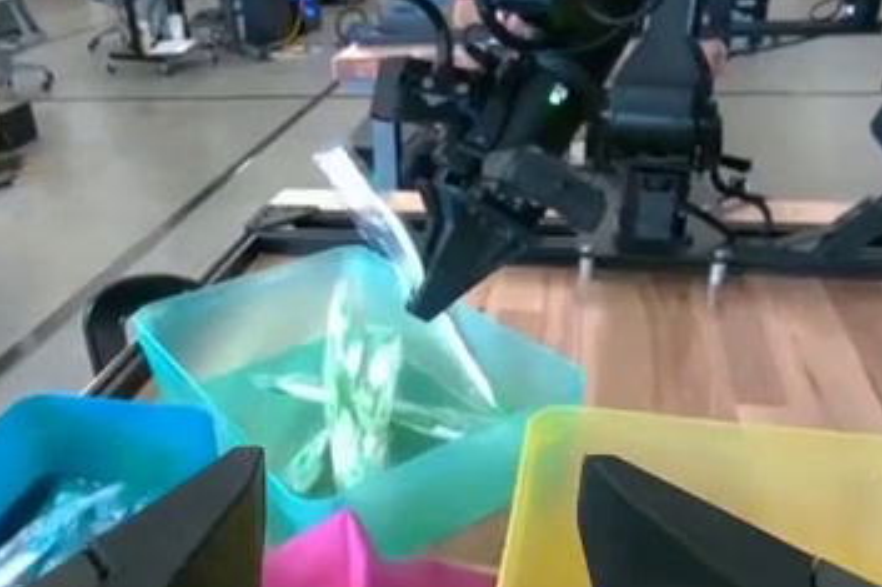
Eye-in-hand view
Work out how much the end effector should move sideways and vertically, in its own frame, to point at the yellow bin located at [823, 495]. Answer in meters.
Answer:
Right 0.226 meters and down 0.146 meters.
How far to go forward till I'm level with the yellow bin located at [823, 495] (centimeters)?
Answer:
26.1 centimeters.
